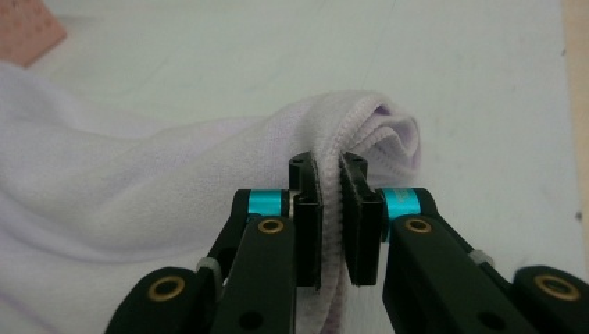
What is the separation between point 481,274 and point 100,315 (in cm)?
15.9

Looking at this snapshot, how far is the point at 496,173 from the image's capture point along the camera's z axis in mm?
160

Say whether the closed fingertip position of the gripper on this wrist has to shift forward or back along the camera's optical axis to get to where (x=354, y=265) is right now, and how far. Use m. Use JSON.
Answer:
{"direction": "back", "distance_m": 0.032}

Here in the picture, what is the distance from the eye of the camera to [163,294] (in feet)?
0.179

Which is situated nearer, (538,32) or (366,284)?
(366,284)

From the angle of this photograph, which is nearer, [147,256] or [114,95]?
[147,256]

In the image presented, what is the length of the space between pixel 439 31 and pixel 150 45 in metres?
0.292

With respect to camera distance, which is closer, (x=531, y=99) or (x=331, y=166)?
(x=331, y=166)

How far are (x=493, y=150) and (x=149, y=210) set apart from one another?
19.7 centimetres

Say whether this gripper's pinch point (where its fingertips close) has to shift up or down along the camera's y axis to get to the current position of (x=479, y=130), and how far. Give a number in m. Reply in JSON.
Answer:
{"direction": "up", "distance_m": 0.031}

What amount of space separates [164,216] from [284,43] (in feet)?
0.616

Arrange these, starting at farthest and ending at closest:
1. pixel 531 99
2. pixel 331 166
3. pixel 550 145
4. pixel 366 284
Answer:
pixel 531 99 > pixel 550 145 > pixel 331 166 > pixel 366 284

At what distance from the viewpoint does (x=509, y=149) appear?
0.547ft

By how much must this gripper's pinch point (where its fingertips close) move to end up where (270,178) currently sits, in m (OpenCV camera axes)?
(-0.021, -0.003, 0.043)

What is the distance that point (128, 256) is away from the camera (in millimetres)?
171

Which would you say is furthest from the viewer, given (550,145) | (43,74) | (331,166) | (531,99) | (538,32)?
(43,74)

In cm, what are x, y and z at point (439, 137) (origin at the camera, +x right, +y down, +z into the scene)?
(8.8, -1.8, 18.1)

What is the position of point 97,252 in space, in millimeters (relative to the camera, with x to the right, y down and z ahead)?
(-113, 49, 173)

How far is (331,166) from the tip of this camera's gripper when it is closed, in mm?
13

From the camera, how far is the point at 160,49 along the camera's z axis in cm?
32.2

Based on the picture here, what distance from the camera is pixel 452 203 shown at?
0.155 meters

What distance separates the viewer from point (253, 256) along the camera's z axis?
0.062 meters

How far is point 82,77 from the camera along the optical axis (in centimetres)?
32.3

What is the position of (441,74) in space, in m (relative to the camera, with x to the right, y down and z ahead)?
(0.104, -0.066, 0.211)

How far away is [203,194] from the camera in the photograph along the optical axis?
167mm

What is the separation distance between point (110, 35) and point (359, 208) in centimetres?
42.2

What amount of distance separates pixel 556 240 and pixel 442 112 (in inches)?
3.60
